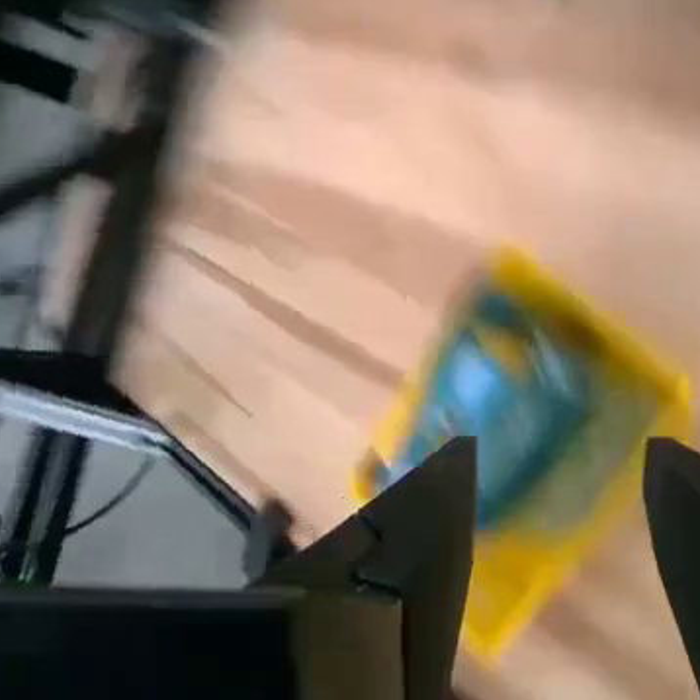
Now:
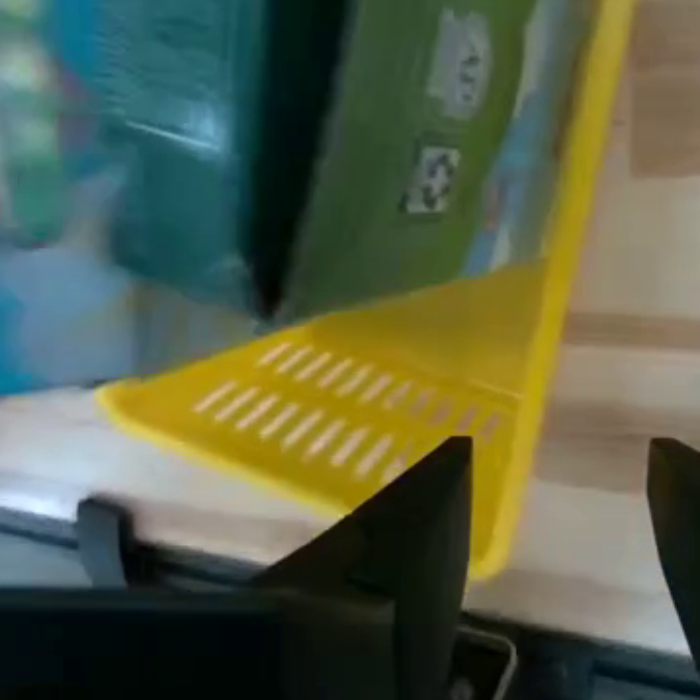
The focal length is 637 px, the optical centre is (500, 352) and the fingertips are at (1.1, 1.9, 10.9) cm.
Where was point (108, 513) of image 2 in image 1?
[281, 516]
